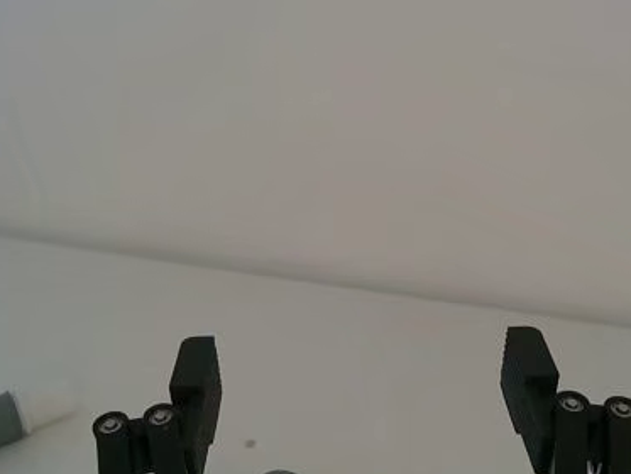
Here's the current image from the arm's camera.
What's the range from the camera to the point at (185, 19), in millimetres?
452 mm
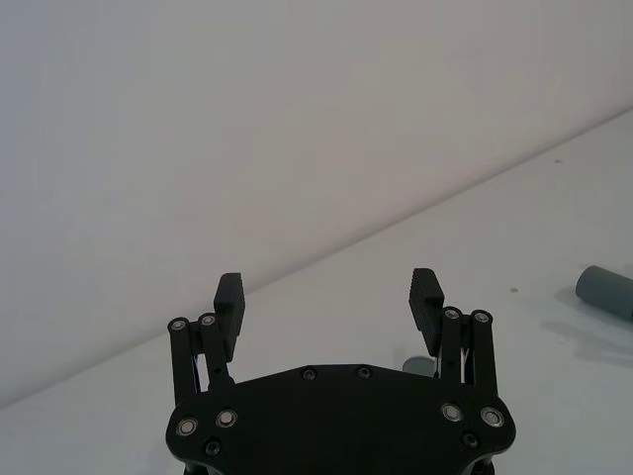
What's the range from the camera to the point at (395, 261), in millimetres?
421 mm
